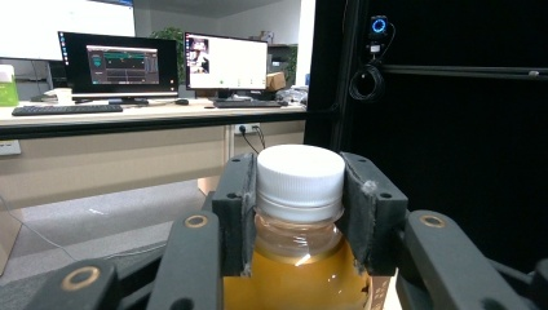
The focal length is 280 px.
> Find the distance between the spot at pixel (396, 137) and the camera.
1.31 metres
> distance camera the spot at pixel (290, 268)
0.08 metres
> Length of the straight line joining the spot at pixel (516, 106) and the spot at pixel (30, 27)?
4.50 metres
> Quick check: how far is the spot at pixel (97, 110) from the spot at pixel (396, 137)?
1.43 metres
